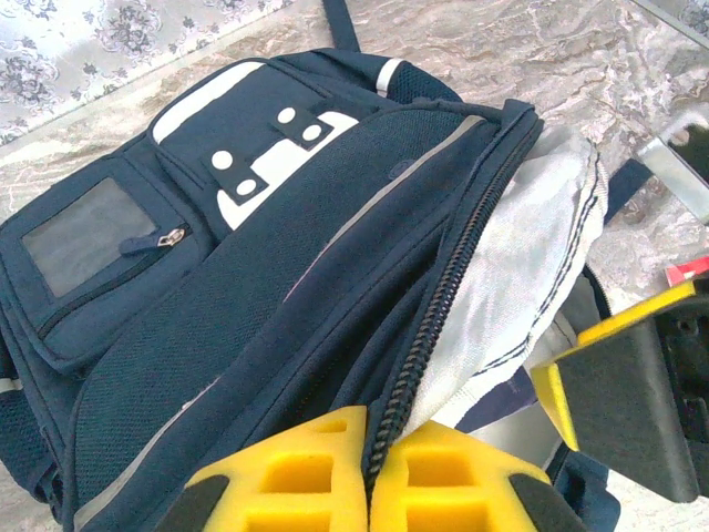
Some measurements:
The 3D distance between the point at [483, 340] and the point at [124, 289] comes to 265 mm.
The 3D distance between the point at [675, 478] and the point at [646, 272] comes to 257 mm.
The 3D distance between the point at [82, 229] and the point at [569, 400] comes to 327 mm.
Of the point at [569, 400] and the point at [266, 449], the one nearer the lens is the point at [266, 449].
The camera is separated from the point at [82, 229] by 313 mm.
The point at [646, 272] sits 349 mm from the camera.
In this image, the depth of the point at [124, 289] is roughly 284 mm.
